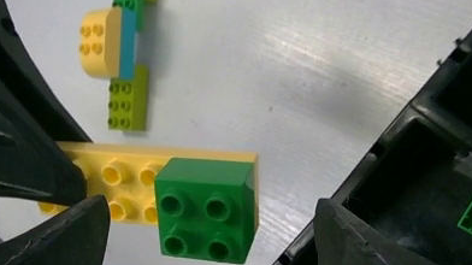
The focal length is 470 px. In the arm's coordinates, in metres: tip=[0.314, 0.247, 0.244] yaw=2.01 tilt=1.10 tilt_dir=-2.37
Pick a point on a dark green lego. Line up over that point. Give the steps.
Dark green lego: at (207, 207)
Spot straight below the gripper: (227, 208)
Gap right in the image ≈ -0.006 m
Gap up in the image ≈ -0.001 m
Image right, in the arm's axes = (cos(yaw), sin(yaw)) = (cos(2.01), sin(2.01)) = (-0.425, 0.905)
Image up, in the arm's axes = (-sin(yaw), cos(yaw)) = (-0.905, -0.425)
Move = gap right × image right + gap up × image up = -0.006 × (-0.425, 0.905) + (-0.001) × (-0.905, -0.425) = (0.003, -0.005) m
New position = tip + move = (0.314, 0.247) + (0.003, -0.005) = (0.317, 0.242) m
Distance to move = √(0.003² + (-0.005)²) = 0.006 m
Lined up before moving (within 0.02 m)? 0.006 < 0.02, so yes
